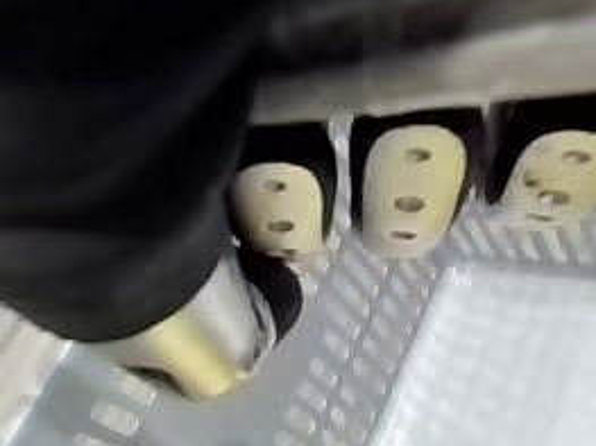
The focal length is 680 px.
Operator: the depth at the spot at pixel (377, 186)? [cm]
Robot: From where the picture was taken, the spot at pixel (377, 186) is about 9.5 cm away.
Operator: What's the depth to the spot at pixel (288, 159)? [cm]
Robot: From the lens, the spot at pixel (288, 159) is about 8.6 cm away.
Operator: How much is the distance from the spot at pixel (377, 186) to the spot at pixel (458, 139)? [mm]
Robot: From the spot at pixel (377, 186) to the spot at pixel (458, 139) it is 13 mm.
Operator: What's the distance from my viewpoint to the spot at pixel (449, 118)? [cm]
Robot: The z-distance from the camera to the spot at pixel (449, 118) is 8.6 cm.
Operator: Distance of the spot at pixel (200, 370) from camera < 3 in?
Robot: No.
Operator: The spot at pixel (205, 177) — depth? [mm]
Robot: Along the camera's viewing axis, the spot at pixel (205, 177) is 70 mm out.
